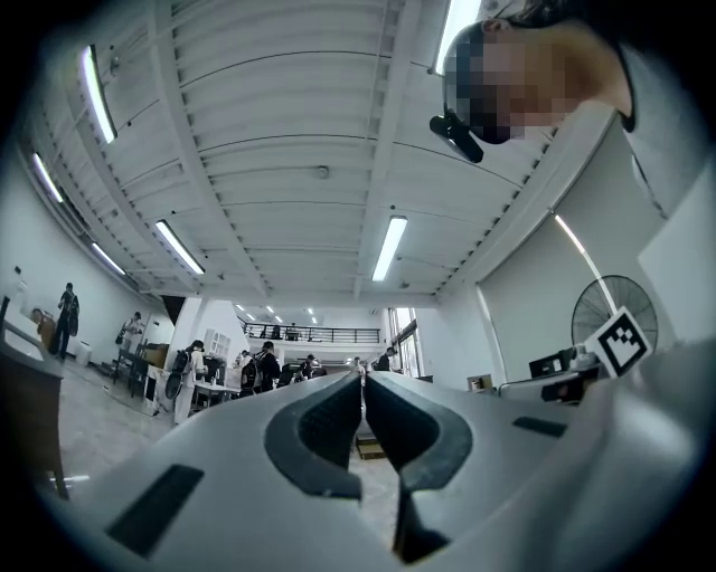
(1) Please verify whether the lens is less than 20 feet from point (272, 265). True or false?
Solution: true
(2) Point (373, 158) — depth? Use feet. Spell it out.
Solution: four feet
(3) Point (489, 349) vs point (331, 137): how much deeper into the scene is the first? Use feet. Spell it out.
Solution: three feet
